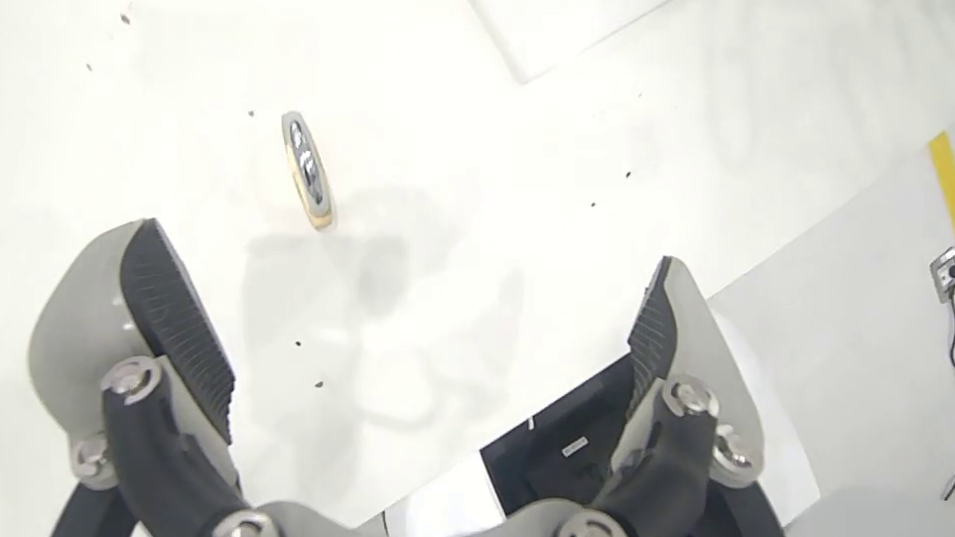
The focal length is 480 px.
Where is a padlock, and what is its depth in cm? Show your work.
Pixel: (310, 170)
Opposite edges: (287, 112), (326, 228)
Size in pixels = √((326 - 287)² + (228 - 112)²) = 122 px
Real size ≈ 5.3 cm
Distance from the camera = focal length × real size / size in pixels = 480 × 5.3 / 122 = 20.9 cm
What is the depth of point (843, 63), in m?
0.29
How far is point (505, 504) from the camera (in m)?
0.24
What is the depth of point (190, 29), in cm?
20.1
